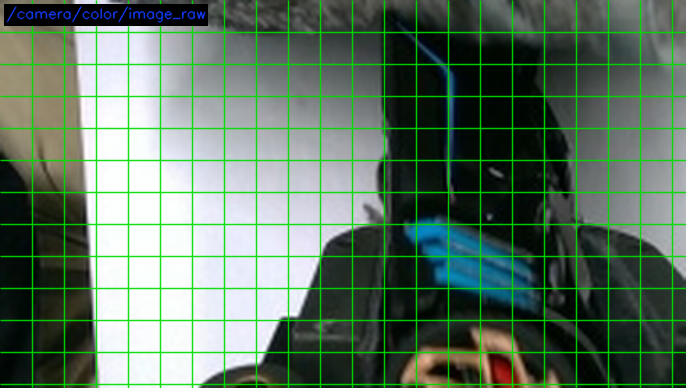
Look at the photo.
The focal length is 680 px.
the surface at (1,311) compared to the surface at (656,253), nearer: surface at (656,253)
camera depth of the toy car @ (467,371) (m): 0.073
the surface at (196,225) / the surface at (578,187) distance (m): 0.102
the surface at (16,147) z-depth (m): 0.321
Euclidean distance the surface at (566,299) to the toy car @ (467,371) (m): 0.021
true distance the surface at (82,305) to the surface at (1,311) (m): 0.049
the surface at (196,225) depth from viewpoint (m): 0.182
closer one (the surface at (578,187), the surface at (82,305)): surface at (578,187)
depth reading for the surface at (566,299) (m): 0.086
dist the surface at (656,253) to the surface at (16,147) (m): 0.301
